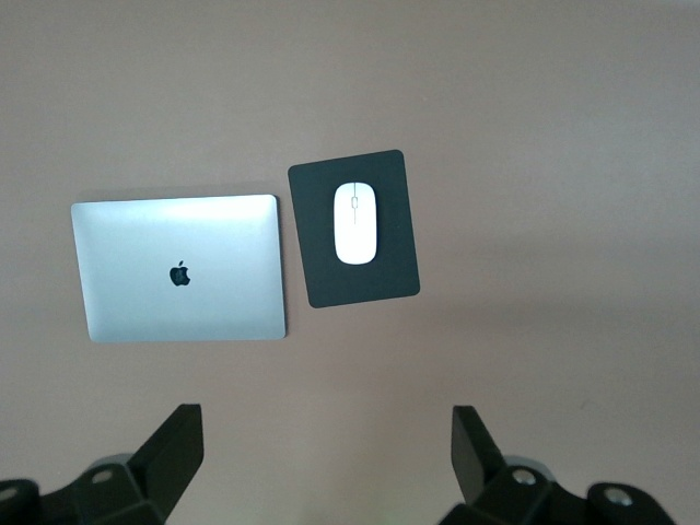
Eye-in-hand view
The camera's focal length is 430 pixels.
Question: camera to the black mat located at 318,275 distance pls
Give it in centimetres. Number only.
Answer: 62.2

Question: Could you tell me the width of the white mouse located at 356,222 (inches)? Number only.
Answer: 2.3

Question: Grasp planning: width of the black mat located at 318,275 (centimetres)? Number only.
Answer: 16.3

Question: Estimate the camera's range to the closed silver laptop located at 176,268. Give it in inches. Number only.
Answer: 24.4

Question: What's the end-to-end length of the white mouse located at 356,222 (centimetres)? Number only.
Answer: 11.2

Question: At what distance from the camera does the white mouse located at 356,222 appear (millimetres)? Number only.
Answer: 588

